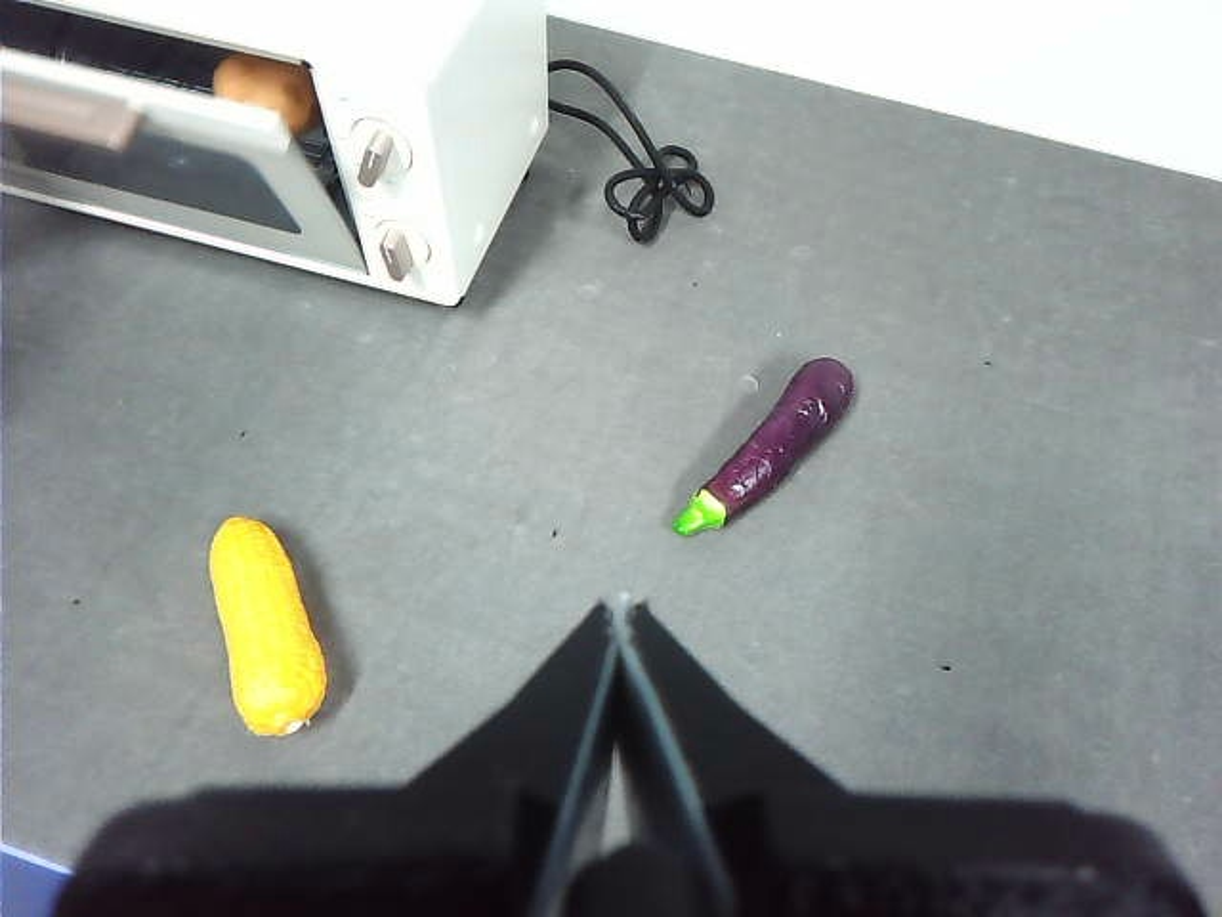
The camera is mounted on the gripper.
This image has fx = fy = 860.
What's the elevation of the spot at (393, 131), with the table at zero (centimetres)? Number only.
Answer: 16.7
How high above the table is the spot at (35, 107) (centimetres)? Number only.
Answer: 16.8
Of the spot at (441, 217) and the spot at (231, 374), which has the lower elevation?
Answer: spot at (231, 374)
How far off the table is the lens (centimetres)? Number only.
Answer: 48.4
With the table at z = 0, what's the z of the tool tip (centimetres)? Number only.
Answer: 35.8
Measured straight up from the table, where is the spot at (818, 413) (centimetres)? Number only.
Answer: 3.7
